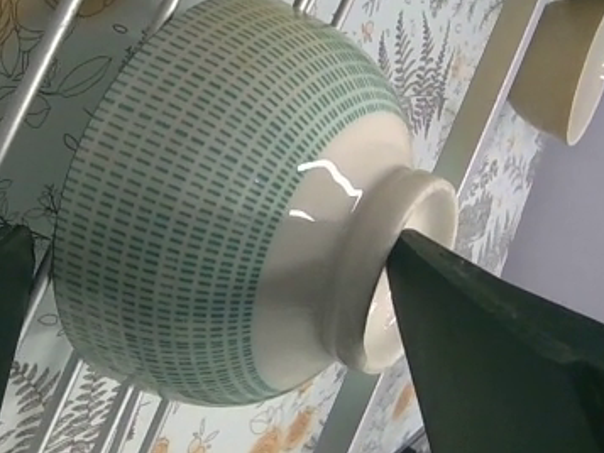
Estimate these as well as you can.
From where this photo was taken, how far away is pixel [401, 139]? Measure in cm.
15.2 centimeters or so.

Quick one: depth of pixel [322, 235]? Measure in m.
It's roughly 0.130 meters from the lens.

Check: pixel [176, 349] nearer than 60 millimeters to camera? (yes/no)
no

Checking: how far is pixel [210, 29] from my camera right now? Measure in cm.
It's about 13.2 centimeters away.

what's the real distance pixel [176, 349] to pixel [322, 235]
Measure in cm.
The distance is about 3.6 centimeters.

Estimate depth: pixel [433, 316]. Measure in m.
It's roughly 0.126 meters from the lens.

